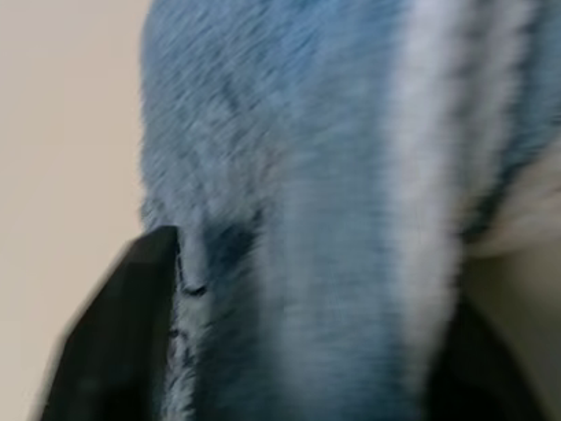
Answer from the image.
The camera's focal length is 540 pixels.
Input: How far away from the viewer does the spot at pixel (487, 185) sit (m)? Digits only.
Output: 0.104
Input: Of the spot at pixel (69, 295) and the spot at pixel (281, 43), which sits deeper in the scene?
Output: spot at pixel (69, 295)
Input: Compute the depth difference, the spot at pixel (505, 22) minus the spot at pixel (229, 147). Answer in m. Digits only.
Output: -0.026
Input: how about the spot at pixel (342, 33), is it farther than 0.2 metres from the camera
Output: no
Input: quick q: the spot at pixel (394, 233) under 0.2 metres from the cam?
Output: yes
